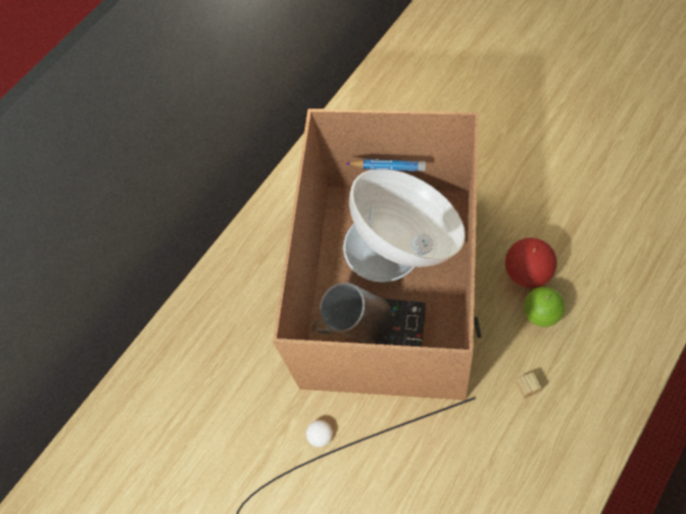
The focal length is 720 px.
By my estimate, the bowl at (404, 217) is 48 inches from the camera.
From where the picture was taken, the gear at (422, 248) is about 41 inches away.
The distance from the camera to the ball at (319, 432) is 42 inches.
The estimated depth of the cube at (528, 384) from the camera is 43 inches.
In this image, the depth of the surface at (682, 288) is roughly 45 inches.
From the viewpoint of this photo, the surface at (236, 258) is 50 inches away.
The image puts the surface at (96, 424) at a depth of 46 inches.
